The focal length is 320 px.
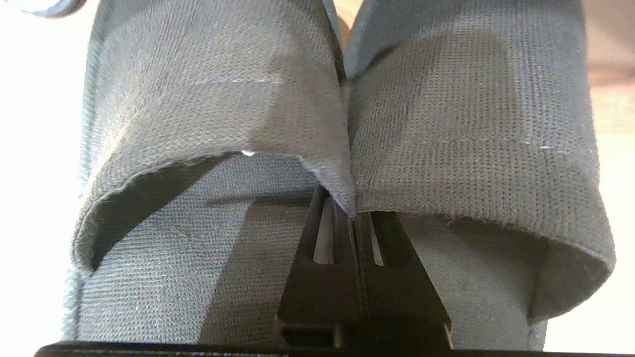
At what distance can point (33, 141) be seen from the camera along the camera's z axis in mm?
377

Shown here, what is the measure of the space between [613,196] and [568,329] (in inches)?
7.11

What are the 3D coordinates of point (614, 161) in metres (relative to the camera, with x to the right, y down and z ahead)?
(0.369, -0.027, 0.397)

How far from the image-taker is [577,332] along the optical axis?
1.358 ft

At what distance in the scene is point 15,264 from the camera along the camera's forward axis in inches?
15.20

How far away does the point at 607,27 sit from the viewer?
30.8cm

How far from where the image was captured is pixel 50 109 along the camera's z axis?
37.4 cm

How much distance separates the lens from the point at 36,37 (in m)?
0.305

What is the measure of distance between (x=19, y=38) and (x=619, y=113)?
26.16 inches

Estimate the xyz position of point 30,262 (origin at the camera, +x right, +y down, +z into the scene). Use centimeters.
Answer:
(-34.8, 9.5, 38.7)

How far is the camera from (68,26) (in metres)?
0.306

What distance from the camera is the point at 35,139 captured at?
37.7cm

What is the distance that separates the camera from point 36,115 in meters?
0.374

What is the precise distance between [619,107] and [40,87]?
69.5cm

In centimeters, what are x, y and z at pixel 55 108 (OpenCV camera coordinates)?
(-30.7, -8.8, 37.4)
